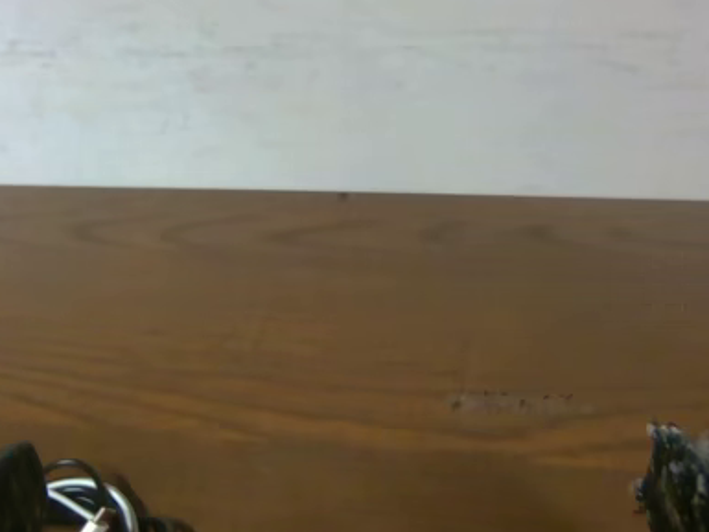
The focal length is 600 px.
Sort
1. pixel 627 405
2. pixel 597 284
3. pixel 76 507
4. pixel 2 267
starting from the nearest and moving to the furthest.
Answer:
pixel 76 507, pixel 627 405, pixel 597 284, pixel 2 267

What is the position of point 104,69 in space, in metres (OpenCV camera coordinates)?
(-0.236, -0.186, 0.559)

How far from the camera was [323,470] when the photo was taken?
30.6cm

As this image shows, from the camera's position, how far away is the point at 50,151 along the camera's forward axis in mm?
607

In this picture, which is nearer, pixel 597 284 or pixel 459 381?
pixel 459 381

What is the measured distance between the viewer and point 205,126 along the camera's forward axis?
1.880 feet

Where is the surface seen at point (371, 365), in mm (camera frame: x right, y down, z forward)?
(10, 63, 379)

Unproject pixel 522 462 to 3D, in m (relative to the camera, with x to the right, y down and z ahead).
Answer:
(0.087, 0.102, 0.310)

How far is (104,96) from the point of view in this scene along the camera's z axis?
22.50 inches

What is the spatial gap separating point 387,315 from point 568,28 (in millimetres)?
289

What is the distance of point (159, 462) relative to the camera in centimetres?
31.1

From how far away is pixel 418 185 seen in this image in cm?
57.9

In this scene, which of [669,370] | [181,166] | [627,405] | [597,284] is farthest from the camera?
[181,166]

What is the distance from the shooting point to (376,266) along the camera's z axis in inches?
19.01

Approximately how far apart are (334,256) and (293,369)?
0.463ft

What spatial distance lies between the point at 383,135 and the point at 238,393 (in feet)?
0.98

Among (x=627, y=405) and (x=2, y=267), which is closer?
(x=627, y=405)

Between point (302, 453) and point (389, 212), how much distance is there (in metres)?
0.29

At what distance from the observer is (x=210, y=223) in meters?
0.55

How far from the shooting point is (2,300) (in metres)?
0.45

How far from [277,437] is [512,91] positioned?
369 millimetres

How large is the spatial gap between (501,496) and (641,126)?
387 mm

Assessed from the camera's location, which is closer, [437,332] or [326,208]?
[437,332]
